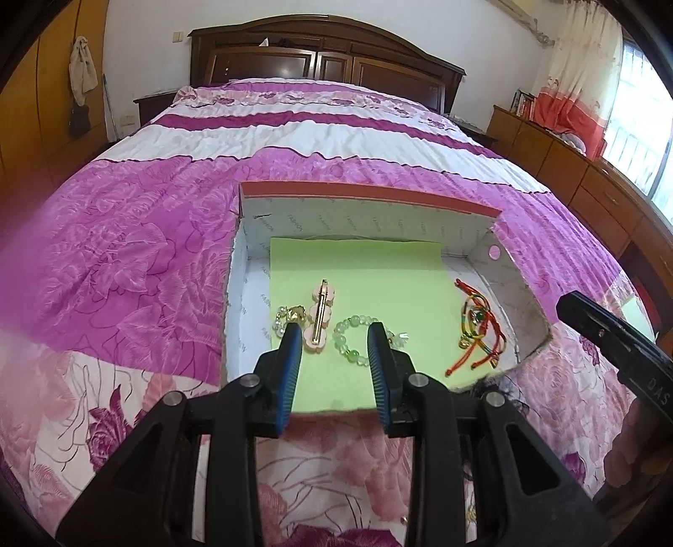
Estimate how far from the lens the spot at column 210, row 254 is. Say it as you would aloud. twenty-four centimetres
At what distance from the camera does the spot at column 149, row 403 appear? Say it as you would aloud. thirteen centimetres
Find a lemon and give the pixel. not in this picture
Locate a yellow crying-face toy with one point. no yellow crying-face toy visible
